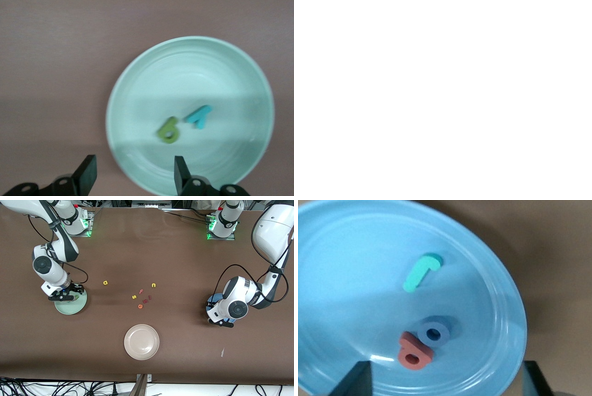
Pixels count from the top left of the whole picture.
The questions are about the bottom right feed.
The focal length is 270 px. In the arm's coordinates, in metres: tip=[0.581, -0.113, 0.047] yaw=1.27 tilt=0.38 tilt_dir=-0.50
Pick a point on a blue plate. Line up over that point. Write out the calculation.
Blue plate: pixel (301, 270)
Spot straight below the gripper: (455, 319)
Error right in the picture ≈ -0.109 m
Error up in the picture ≈ 0.042 m
Picture right, in the arm's axes = (cos(yaw), sin(yaw)) = (cos(1.27), sin(1.27)) = (0.296, 0.955)
Picture up, in the arm's axes = (-sin(yaw), cos(yaw)) = (-0.955, 0.296)
Move = error right * picture right + error up * picture up = -0.109 * (0.296, 0.955) + 0.042 * (-0.955, 0.296) = (-0.072, -0.092) m
Goal = tip + move = (0.581, -0.113) + (-0.072, -0.092) = (0.509, -0.205) m
Length of the move = sqrt((-0.072)^2 + (-0.092)^2) = 0.117 m
Already lined up (within 0.02 m)? 0.117 >= 0.02, so no
